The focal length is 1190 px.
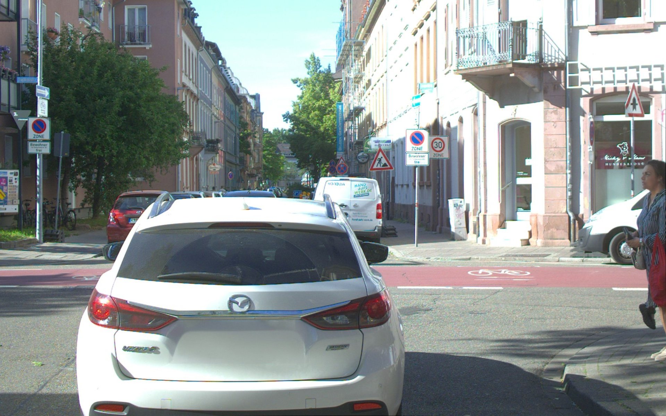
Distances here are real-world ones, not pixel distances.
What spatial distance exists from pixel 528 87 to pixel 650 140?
19.8 ft

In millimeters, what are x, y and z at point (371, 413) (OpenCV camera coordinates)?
(202, 1033, 5883)

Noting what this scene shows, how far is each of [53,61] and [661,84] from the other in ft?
70.8

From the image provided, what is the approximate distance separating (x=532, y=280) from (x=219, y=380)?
12843mm

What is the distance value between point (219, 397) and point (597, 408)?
3.28 metres

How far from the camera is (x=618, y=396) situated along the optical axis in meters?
8.32

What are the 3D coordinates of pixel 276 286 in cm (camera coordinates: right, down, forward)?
(-27, 41, 591)

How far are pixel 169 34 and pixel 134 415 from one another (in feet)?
206

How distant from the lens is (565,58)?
2754 cm

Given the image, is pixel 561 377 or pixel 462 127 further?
pixel 462 127

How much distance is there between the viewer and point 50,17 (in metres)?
47.2

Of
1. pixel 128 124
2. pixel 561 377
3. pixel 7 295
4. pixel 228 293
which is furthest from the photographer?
pixel 128 124

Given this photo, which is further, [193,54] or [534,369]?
[193,54]

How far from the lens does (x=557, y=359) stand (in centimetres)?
1048

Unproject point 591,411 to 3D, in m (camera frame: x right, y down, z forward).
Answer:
(1.79, 1.42, 8.18)

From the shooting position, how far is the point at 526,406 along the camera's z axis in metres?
8.46

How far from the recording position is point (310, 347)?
5.84 metres

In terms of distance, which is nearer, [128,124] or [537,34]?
[537,34]

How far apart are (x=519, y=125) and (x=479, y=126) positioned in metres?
3.59

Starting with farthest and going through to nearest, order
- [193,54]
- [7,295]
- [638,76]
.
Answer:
1. [193,54]
2. [638,76]
3. [7,295]

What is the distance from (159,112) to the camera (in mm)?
40944

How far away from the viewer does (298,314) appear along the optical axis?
583 centimetres

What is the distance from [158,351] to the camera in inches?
230
